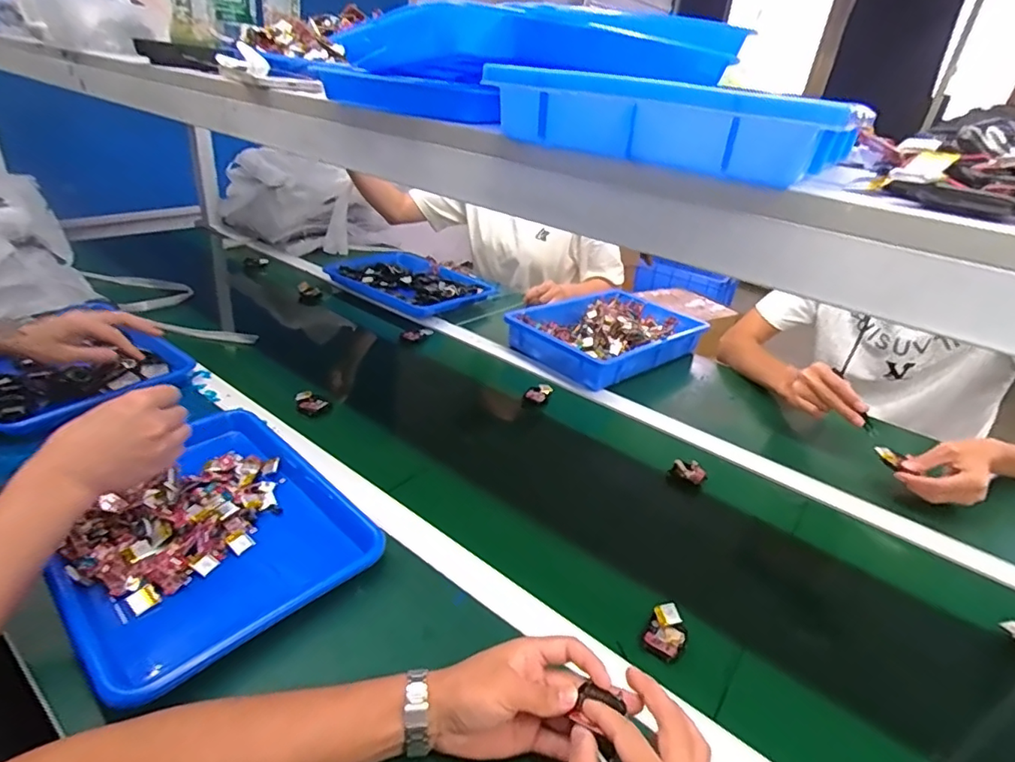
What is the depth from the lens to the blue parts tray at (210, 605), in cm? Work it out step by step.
Edges: (93, 693), (370, 520)
Real size parallel to the image plane ≈ 34.4 cm
Size in the image = sqrt((370 - 93)^2 + (693 - 520)^2) = 327 px
Focal length ≈ 550 px
Depth = focal length * real size / size in the image = 550 * 34.4 / 327 = 57.9 cm
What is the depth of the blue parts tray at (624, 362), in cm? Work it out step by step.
Edges: (522, 355), (701, 321)
Real size parallel to the image plane ≈ 36.3 cm
Size in the image = sqrt((701 - 522)^2 + (355 - 321)^2) = 182 px
Depth = focal length * real size / size in the image = 550 * 36.3 / 182 = 109.7 cm
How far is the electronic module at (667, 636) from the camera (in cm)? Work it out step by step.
Edges: (668, 602), (668, 663)
Real size parallel to the image plane ≈ 5.9 cm
Size in the image = 663 - 602 = 61 px
Depth = focal length * real size / size in the image = 550 * 5.9 / 61 = 53.2 cm
